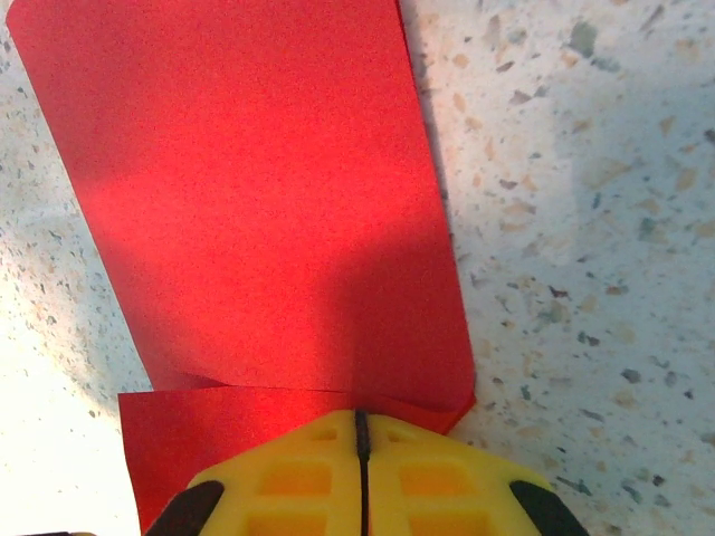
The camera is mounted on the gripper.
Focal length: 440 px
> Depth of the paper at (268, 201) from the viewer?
Looks like 3.5in.
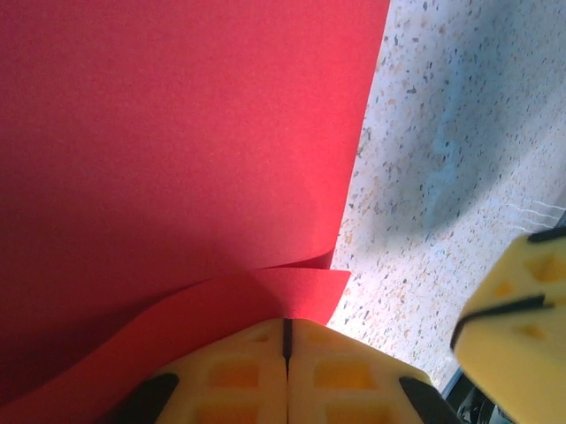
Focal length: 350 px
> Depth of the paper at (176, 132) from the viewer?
Looks like 2.3in.
